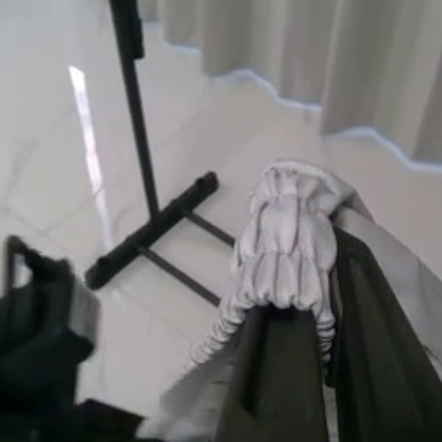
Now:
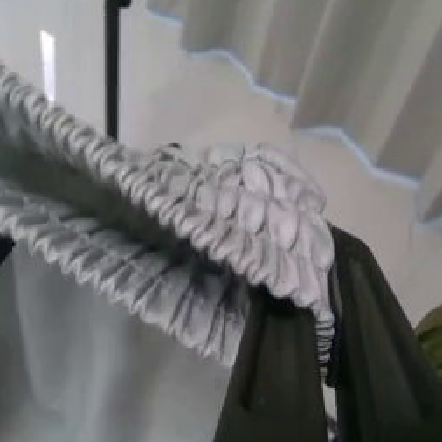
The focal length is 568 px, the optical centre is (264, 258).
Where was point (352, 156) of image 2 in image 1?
[386, 153]
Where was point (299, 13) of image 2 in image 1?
[311, 22]
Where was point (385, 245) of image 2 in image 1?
[430, 236]
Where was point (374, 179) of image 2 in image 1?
[412, 171]
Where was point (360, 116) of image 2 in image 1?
[386, 116]
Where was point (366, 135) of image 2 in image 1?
[396, 133]
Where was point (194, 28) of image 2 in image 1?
[213, 55]
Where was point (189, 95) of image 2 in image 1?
[218, 121]
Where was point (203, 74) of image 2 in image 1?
[228, 97]
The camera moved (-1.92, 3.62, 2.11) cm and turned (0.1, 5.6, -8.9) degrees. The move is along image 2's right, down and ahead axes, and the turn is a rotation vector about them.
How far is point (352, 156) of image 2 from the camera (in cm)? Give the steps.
Same point in image 1: (386, 153)
Lens distortion: small
Without the rotation = (386, 153) rotated by (-0.1, -5.6, 8.9) degrees = (343, 171)
Shift in y = 171 - 156 = 15 px
Pixels from centre = 171 - 258 = -87 px
Depth = (focal length * move down - pixels from centre * move ahead) / shift = (568 * 3.62 - (-87) * 2.11) / 15 = (2056.16 - (-183.57)) / 15 = 2239.73 / 15 = 149.3 cm
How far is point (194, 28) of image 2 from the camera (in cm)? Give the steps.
Same point in image 1: (213, 55)
Lens distortion: small
Without the rotation = (213, 55) rotated by (-0.1, -5.6, 8.9) degrees = (189, 44)
Shift in y = 44 - 28 = 16 px
Pixels from centre = 44 - 258 = -214 px
Depth = (focal length * move down - pixels from centre * move ahead) / shift = (568 * 3.62 - (-214) * 2.11) / 16 = (2056.16 - (-451.54)) / 16 = 2507.7 / 16 = 156.7 cm
